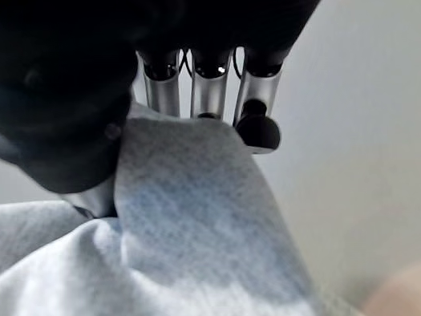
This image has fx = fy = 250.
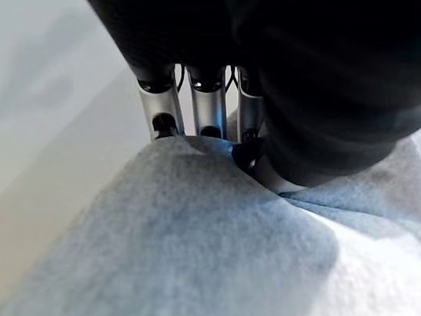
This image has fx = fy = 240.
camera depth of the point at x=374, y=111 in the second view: 6.0 cm
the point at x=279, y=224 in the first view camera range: 8.0 cm
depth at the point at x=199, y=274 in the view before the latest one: 7.1 cm
